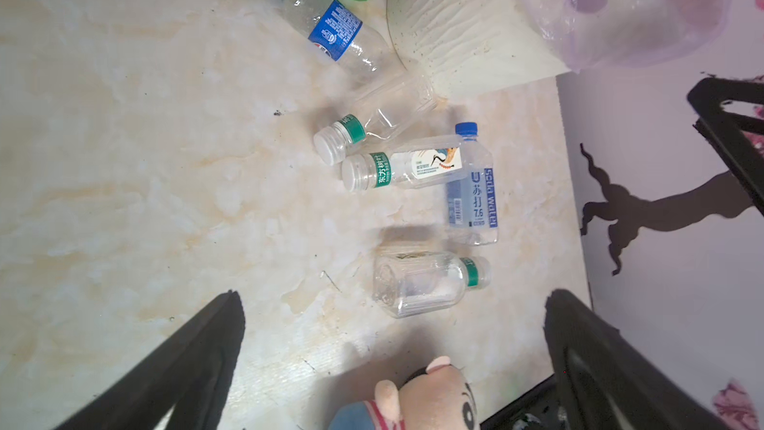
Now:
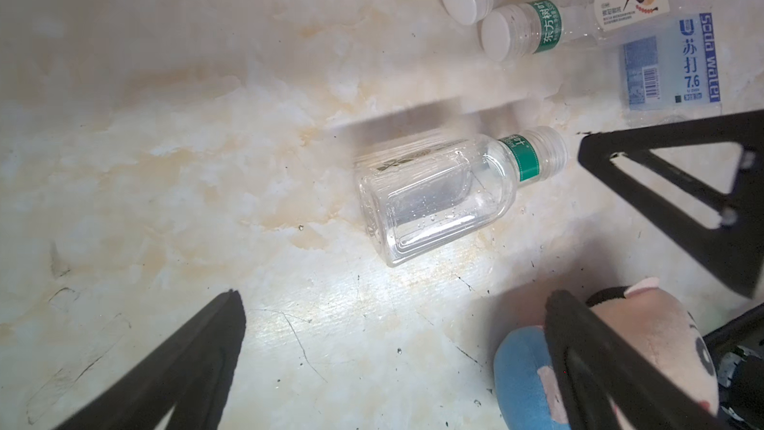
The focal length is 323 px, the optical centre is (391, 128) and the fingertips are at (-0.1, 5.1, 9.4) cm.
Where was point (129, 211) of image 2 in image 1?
[12, 305]
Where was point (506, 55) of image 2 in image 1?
[354, 188]
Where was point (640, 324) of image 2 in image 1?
[430, 393]
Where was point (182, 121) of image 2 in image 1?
[82, 228]
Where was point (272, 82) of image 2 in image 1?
[169, 198]
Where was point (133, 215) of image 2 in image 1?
[15, 309]
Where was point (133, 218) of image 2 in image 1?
[15, 311]
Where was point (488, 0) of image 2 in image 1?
[342, 152]
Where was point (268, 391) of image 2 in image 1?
out of view
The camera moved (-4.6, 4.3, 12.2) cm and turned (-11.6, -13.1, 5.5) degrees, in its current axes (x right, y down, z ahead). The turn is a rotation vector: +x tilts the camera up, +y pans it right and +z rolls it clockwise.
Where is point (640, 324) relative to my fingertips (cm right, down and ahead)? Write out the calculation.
Match in image 1: (430, 393)
Lens distortion: small
Corrected for the turn = (430, 393) rotated by (11.6, 13.1, -5.5) degrees = (519, 302)
Shift in x = 519 - 640 = -121 px
Pixels from centre = 519 - 391 = 128 px
Depth = (focal length × move right - pixels from centre × move ahead) / shift = (323 × (-4.6) - 128 × 12.2) / (-121) = (-1485.8 - 1561.6) / (-121) = -3047.4 / (-121) = 25.2 cm
Right of the camera ≈ 19.5 cm
Down from the camera ≈ 14.4 cm
Offset = (right, down, depth) - fingertips = (19.5, 14.4, 25.2) - (-0.1, 5.1, 9.4) = (19.6, 9.3, 15.8) cm
Between the fingers? no
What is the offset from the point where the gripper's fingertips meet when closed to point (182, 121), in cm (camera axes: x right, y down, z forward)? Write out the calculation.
Match in image 1: (82, 228)
Lens distortion: small, but non-square pixels can throw off triangulation
Depth by eye ≈ 21.8 cm
Right of the camera = (x - centre x) × depth / focal length = (182 - 391) × 21.8 / 323 = -14.1 cm
Down from the camera = (y - centre y) × depth / focal length = (121 - 128) × 21.8 / 323 = -0.5 cm
Offset = (right, down, depth) - fingertips = (-14.1, -0.5, 21.8) - (-0.1, 5.1, 9.4) = (-14.0, -5.6, 12.4) cm
Between the fingers? no
